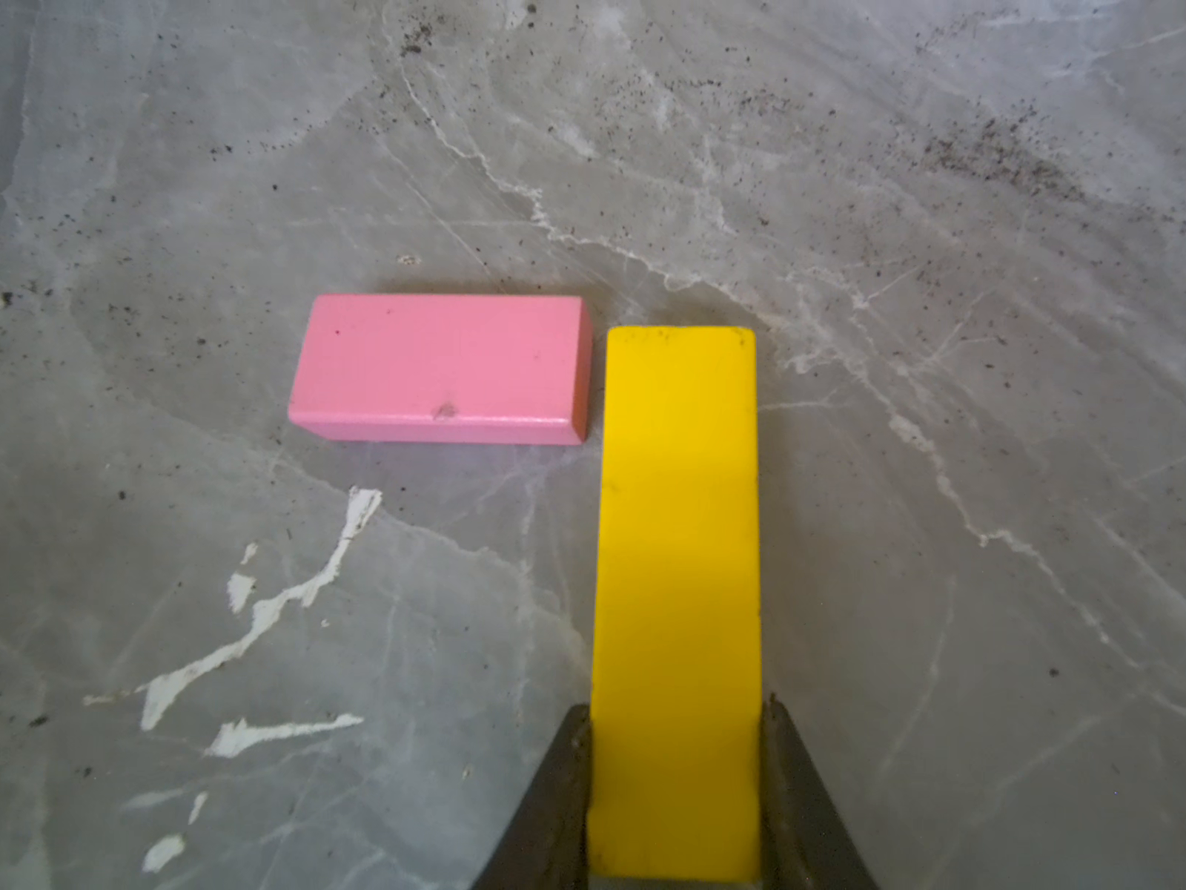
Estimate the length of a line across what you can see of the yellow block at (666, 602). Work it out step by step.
Physical size ≈ 2.9 cm
Edges: (596, 602), (759, 604)
Apparent size = √((759 - 596)² + (604 - 602)²) = 163 px
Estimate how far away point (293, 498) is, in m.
0.112
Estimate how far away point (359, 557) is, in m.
0.109
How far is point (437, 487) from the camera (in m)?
0.113
